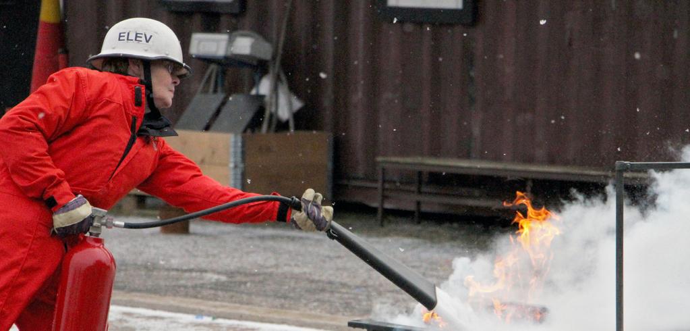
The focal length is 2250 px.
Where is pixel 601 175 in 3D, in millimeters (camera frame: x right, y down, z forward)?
(2299, 94, 20156)

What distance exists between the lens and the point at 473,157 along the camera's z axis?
2306cm

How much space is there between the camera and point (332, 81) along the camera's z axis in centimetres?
2477

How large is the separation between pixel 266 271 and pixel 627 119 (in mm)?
4590

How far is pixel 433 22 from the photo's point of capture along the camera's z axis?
76.1 ft

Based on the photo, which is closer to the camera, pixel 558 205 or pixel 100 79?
pixel 100 79

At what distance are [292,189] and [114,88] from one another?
592 inches

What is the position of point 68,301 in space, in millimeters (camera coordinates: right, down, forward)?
(-1041, 512, 8461)

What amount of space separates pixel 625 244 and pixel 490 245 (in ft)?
29.5

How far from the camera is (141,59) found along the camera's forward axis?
29.8 ft

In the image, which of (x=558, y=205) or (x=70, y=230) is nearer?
(x=70, y=230)

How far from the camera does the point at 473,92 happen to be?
75.5 feet

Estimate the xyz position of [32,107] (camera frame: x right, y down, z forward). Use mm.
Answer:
(-1139, -213, 8195)

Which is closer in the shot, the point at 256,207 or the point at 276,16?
the point at 256,207

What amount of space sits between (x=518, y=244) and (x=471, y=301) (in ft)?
6.78

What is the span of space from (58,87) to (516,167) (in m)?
13.4

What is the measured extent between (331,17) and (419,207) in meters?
2.51

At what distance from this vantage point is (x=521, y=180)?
2219 cm

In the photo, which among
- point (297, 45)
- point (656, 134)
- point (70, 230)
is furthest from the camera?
point (297, 45)

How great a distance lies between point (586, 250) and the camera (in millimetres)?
13359

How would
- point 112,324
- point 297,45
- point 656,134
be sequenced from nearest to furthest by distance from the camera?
1. point 112,324
2. point 656,134
3. point 297,45

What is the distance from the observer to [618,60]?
21172 millimetres

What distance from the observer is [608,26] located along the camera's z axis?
21219 mm
